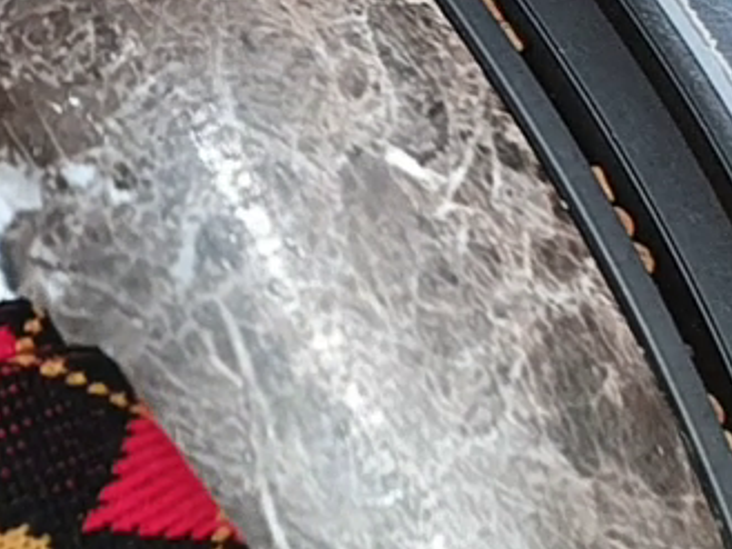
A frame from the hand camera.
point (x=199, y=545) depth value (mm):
81
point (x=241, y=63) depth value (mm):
131
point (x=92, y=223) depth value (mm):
114
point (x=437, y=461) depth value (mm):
121
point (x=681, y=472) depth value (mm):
135
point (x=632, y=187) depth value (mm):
151
